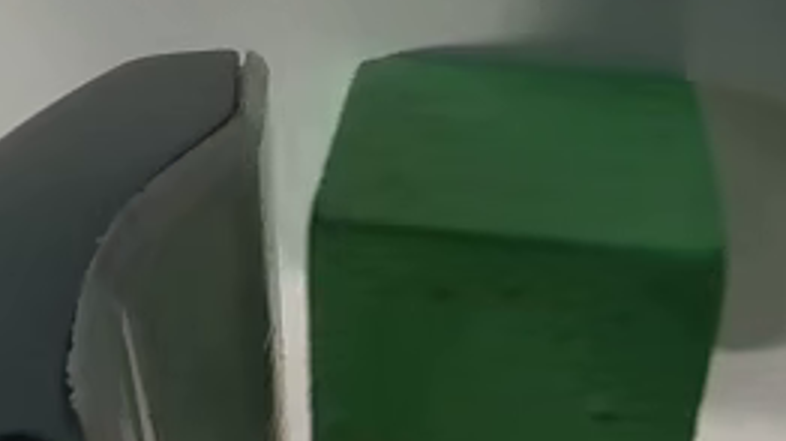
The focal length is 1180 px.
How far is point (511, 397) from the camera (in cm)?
11.2
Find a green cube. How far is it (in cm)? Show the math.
Position in the image: (520, 217)
Opposite edges: (310, 277), (719, 315)
Span in the image = √((719 − 310)² + (315 − 277)²) = 411 px
Actual span ≈ 3.7 cm
Distance = focal length × actual span / span in the image = 1180 × 3.7 / 411 = 10.6 cm
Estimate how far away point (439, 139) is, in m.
0.123
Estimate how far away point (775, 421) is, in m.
0.160
